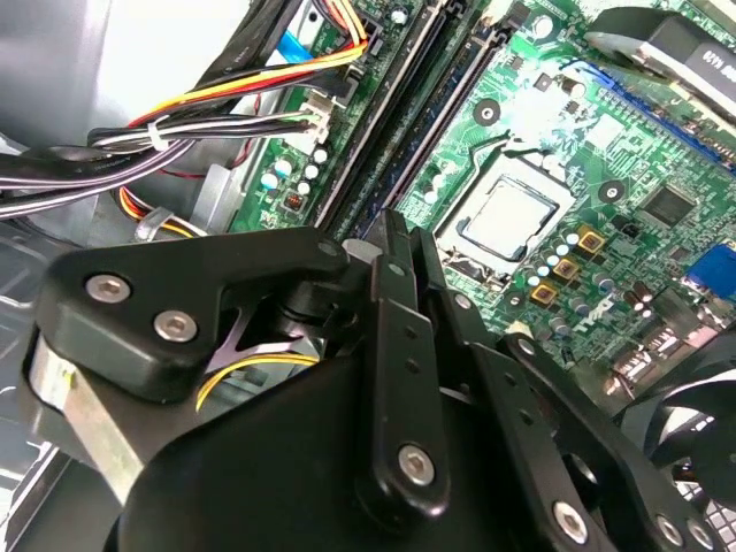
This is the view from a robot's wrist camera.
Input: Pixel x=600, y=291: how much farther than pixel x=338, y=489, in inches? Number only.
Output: 7.4
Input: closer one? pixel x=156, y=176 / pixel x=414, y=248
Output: pixel x=414, y=248
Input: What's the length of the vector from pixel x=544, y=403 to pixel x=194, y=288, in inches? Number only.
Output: 3.3
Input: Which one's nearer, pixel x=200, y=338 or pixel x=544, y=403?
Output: pixel x=200, y=338
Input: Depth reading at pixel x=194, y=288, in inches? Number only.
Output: 3.3
